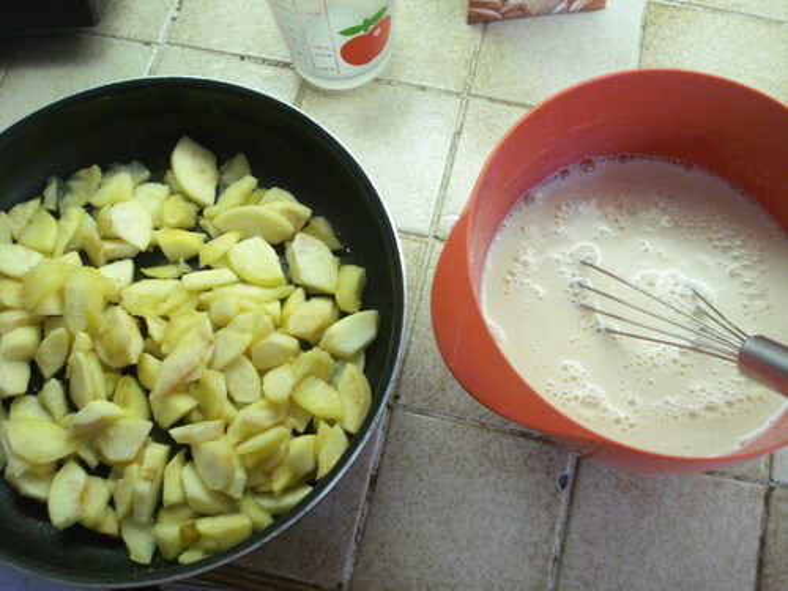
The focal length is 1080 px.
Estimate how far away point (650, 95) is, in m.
0.557
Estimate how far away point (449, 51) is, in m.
0.711
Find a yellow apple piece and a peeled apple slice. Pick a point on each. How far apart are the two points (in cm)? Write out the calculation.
Yellow apple piece: at (256, 223), depth ≈ 62.9 cm
Peeled apple slice: at (196, 170), depth ≈ 65.0 cm
Gap across the image ≈ 5.1 cm
Depth gap = 65.0 - 62.9 = 2.1 cm
Straight-line distance = √(gap across the image² + depth gap²) = √(5.1² + 2.1²) = 5.5 cm
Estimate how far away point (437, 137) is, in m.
0.688
